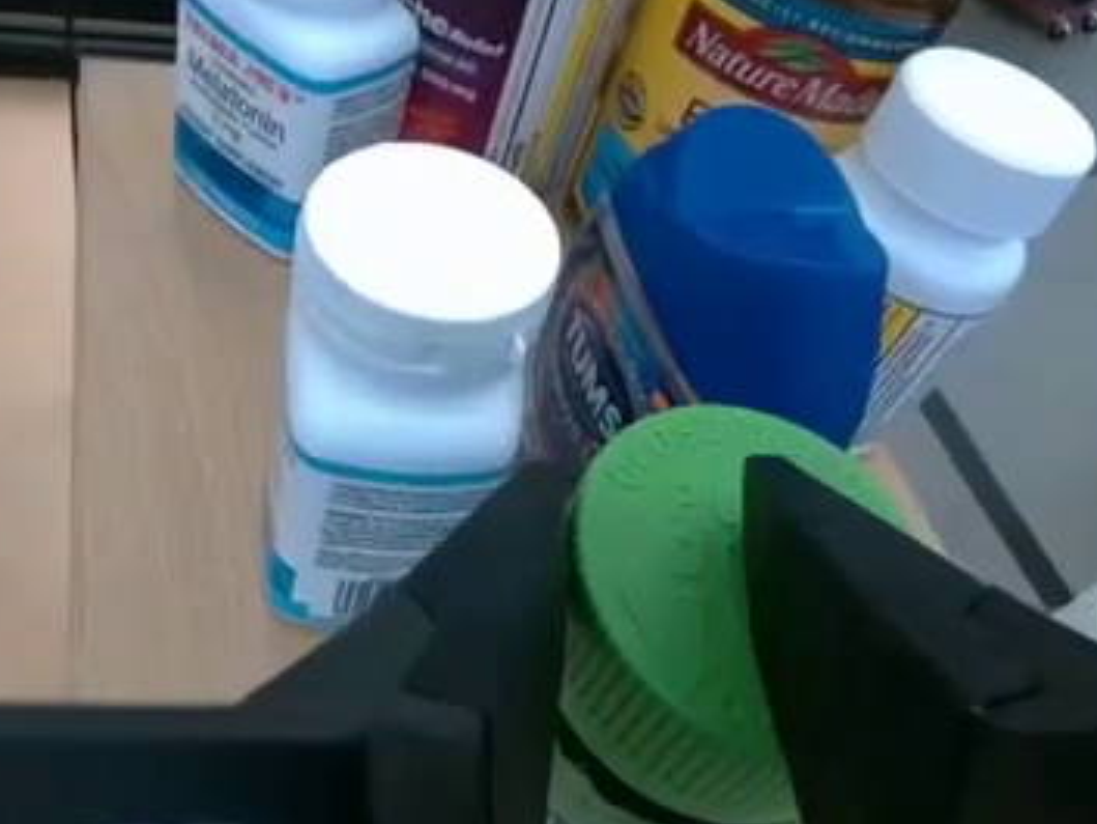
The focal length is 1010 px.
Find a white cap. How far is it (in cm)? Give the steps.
Location: (977, 144)
Opposite edges: (886, 91), (1070, 193)
Span in the image = √((1070 − 886)² + (193 − 91)²) = 210 px
True span ≈ 4.1 cm
Distance from the camera = focal length × true span ÷ span in the image = 1010 × 4.1 ÷ 210 = 19.7 cm
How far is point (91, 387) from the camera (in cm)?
21.0
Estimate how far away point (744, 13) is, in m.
0.218
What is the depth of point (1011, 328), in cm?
198.5
